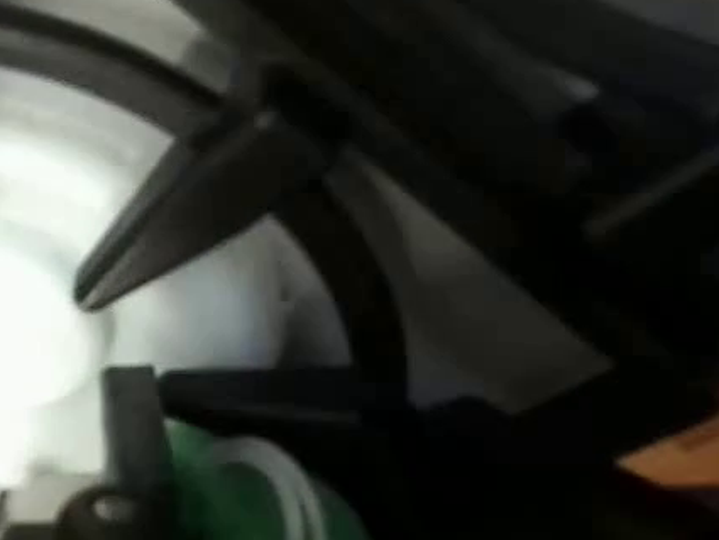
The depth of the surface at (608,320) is 15.0 cm.
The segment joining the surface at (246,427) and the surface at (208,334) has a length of 1.5 cm.
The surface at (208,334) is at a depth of 16.3 cm.
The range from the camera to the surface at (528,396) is 17.2 cm.
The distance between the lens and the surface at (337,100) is 13.4 cm.
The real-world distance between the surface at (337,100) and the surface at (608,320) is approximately 4.2 cm.
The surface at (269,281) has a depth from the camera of 16.3 cm.
